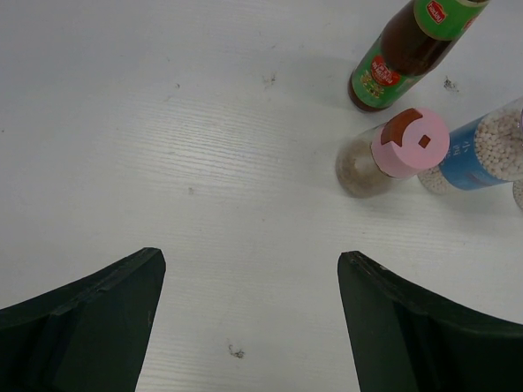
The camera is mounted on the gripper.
What about the sauce bottle located at 416,40, within 0.1 m of the jaw tips? Return JSON.
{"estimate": false}
Would moving the gripper 0.05 m in its pointing direction leave it still before the pink-lidded jar located at 408,145? Return JSON.
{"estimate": true}
Side offset from my fingertips to the pink-lidded jar located at 408,145 (m)? Return JSON. Count right as positive.
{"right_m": 0.109}
